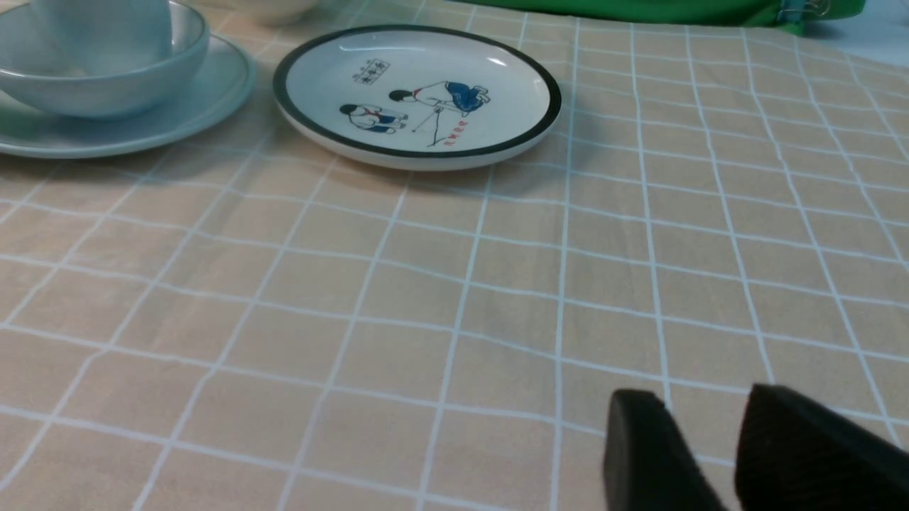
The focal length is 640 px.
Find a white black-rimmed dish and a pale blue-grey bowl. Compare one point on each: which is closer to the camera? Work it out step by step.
White black-rimmed dish: pixel (415, 98), depth ~ 46.2 cm
Pale blue-grey bowl: pixel (42, 80), depth ~ 34.2 cm
Compare the depths: 34.2 < 46.2
Closer to the camera: pale blue-grey bowl
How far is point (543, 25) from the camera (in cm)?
59.8
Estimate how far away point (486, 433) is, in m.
0.266
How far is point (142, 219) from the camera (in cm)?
34.3
